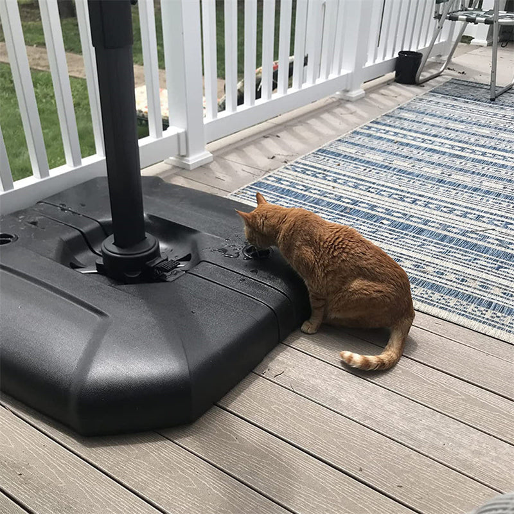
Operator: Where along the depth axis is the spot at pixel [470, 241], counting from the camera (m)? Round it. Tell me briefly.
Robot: Roughly 2.1 m from the viewpoint.
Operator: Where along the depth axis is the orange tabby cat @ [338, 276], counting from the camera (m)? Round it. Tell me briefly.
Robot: Roughly 1.7 m from the viewpoint.
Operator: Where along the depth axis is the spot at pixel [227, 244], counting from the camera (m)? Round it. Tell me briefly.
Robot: Roughly 1.9 m from the viewpoint.
